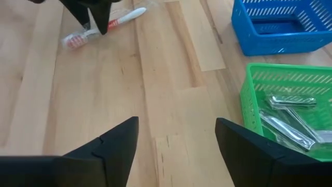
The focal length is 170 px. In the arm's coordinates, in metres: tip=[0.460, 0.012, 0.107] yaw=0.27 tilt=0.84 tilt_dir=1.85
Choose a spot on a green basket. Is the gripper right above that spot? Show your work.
Green basket: at (270, 88)
Spot straight below the gripper: (172, 152)
Offset right in the image ≈ 0.140 m
Offset up in the image ≈ 0.085 m
Image right, in the arm's axes = (cos(yaw), sin(yaw)) = (cos(0.27), sin(0.27)) = (0.964, 0.267)
Image up, in the arm's axes = (-sin(yaw), cos(yaw)) = (-0.267, 0.964)
Move = offset right * image right + offset up * image up = 0.140 * (0.964, 0.267) + 0.085 * (-0.267, 0.964) = (0.112, 0.119) m
Goal = tip + move = (0.460, 0.012) + (0.112, 0.119) = (0.572, 0.131) m
Distance to move = sqrt(0.112^2 + 0.119^2) = 0.163 m
Lined up (within 0.02 m)? 0.163 >= 0.02, so no
